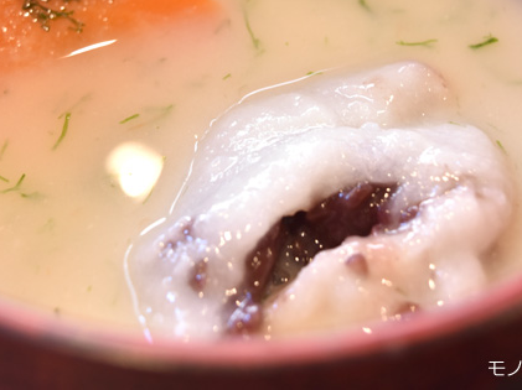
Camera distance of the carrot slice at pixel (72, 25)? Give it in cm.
I'd say 19.4 cm.
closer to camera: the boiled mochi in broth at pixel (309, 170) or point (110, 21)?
The boiled mochi in broth at pixel (309, 170).
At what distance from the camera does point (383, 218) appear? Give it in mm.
167 mm from the camera.
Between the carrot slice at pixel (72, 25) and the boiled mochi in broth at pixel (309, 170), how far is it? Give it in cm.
I'd say 4.6 cm.
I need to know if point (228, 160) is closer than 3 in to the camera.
no
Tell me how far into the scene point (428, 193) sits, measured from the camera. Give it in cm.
16.7 cm from the camera.
